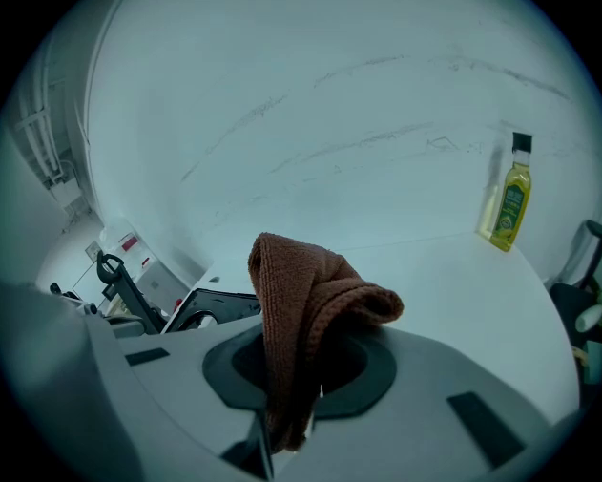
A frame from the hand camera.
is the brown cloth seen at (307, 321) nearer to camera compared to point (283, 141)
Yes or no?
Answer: yes
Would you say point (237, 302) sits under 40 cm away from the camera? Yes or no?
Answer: yes
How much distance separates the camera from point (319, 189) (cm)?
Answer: 25.0 cm
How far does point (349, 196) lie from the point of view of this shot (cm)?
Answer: 24.1 cm
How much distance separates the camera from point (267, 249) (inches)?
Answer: 3.0 in
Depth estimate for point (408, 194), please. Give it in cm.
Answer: 20.4 cm
